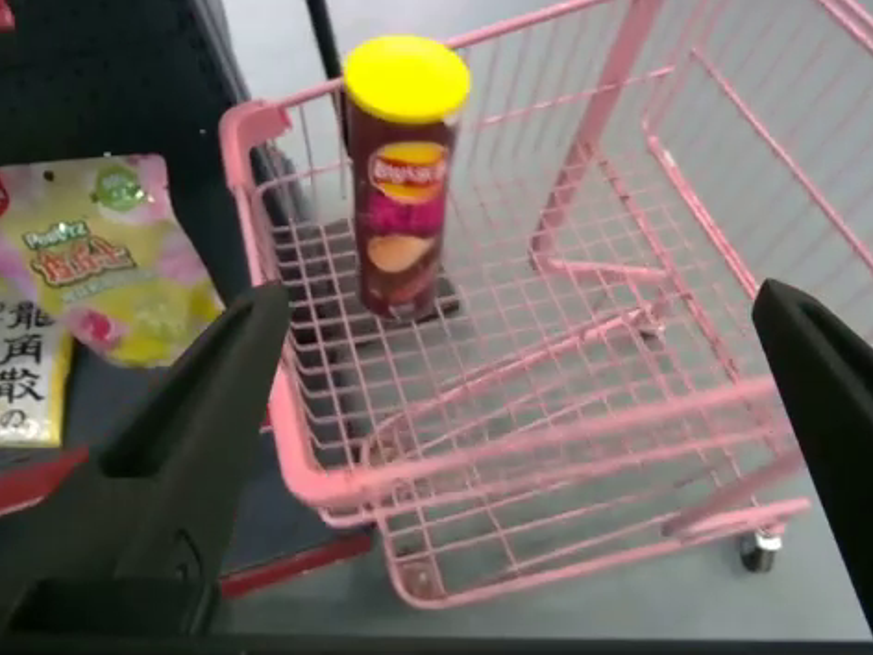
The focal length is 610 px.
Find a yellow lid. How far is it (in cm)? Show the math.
Pixel: (405, 74)
Opposite edges: (344, 79), (468, 79)
Size in pixels = 468 - 344 = 124 px
Physical size ~ 6.7 cm
Depth = focal length * physical size / size in pixels = 610 * 6.7 / 124 = 33.0 cm
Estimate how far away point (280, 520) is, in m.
0.899
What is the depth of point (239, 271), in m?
0.629
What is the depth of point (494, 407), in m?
1.092
